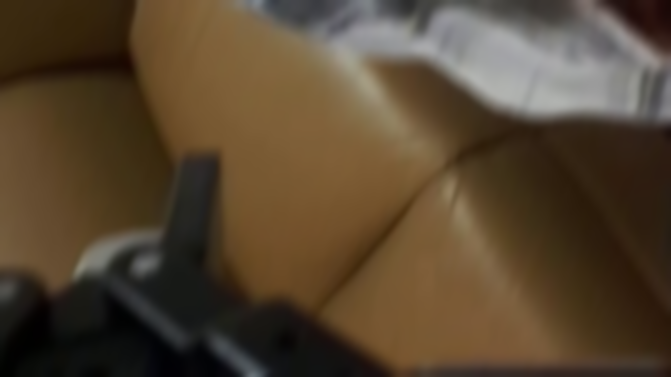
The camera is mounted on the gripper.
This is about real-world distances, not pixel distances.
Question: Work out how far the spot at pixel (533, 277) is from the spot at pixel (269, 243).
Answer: about 43.0 cm

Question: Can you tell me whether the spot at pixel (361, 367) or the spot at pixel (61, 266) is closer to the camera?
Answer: the spot at pixel (361, 367)

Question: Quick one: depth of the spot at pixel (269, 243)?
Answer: about 114.5 cm

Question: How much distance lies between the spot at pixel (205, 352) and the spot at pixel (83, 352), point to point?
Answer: about 2.7 cm

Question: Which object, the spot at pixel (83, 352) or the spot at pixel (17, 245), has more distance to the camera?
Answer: the spot at pixel (17, 245)

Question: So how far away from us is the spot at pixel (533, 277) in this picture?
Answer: about 81.9 cm

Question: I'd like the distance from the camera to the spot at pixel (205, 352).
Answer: about 9.4 cm

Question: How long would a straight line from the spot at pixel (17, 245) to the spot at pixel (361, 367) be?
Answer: about 118.3 cm

